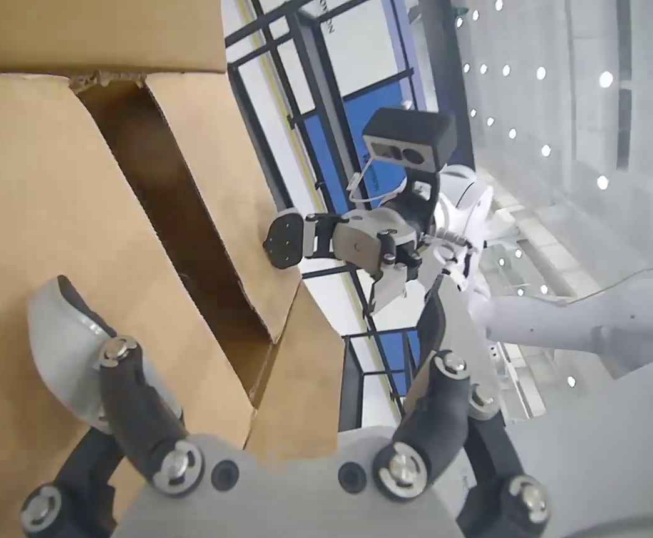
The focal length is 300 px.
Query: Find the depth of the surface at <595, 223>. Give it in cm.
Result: 492.7 cm
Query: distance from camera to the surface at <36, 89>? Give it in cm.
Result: 9.8 cm
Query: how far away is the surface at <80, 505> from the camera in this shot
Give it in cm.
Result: 6.0 cm
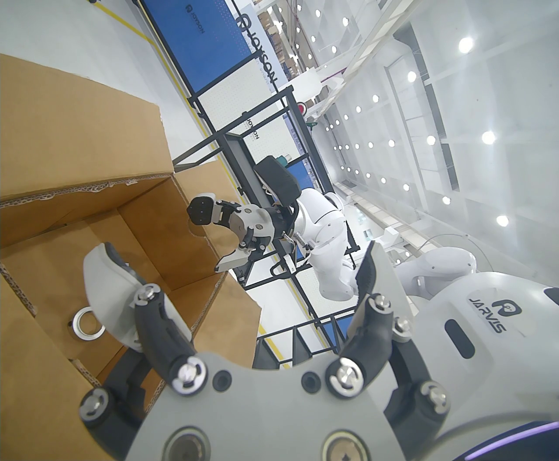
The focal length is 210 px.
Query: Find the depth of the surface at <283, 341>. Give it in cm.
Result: 228.8 cm
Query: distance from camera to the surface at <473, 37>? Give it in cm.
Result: 281.1 cm
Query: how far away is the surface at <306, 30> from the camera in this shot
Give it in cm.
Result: 487.2 cm
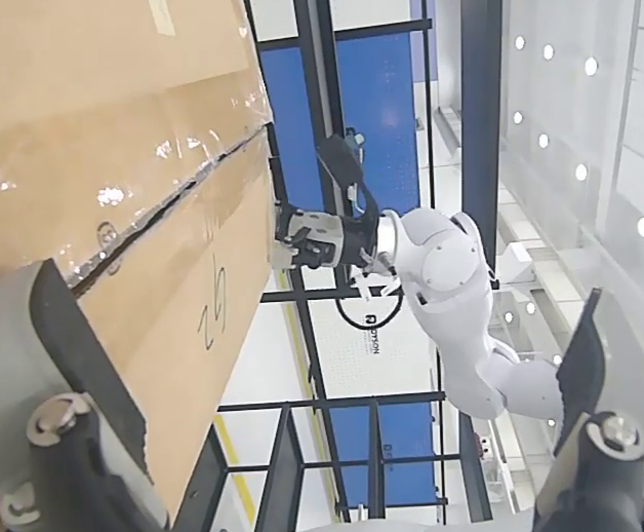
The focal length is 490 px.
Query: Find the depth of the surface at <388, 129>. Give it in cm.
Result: 305.2 cm
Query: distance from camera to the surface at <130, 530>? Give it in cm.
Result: 6.6 cm
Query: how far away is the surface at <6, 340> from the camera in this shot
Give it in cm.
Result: 8.2 cm
